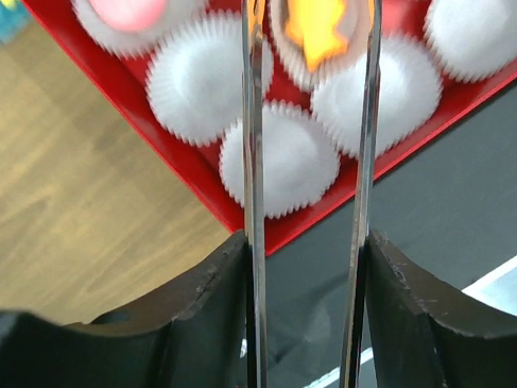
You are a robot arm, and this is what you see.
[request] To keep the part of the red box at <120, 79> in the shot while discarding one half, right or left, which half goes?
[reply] right
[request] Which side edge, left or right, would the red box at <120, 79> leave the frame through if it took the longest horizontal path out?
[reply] right
